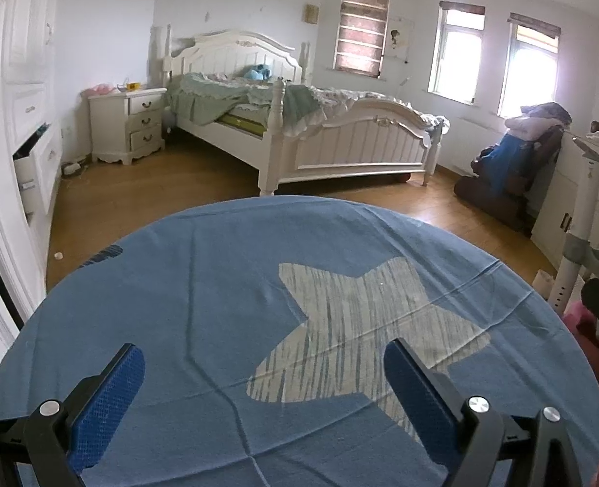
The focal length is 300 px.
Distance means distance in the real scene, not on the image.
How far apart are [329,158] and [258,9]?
2.623 m

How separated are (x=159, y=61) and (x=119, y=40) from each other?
60.7 cm

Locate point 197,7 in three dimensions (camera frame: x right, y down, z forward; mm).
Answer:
(-1010, -2643, 2391)

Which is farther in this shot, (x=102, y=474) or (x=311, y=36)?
(x=311, y=36)

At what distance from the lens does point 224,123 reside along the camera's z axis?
1897 mm

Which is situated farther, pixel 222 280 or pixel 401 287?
pixel 401 287

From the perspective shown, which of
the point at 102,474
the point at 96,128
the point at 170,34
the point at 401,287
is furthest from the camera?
the point at 170,34

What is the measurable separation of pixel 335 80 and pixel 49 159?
151.18 inches

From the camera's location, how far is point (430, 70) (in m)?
3.214

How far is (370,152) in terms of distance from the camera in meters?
2.031

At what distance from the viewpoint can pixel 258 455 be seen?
132mm

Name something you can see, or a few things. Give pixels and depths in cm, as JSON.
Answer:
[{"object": "round bench", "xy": [183, 286], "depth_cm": 23.0}, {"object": "pale striped star", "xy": [363, 325], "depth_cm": 23.5}]

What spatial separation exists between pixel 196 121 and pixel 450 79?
125.64 inches

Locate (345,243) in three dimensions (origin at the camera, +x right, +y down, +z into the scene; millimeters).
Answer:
(51, 0, 333)

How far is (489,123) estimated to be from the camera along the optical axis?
278.2 cm

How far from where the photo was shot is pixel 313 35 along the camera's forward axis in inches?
134.91

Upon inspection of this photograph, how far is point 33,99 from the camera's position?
788mm

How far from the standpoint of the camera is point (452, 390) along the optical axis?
0.073 metres
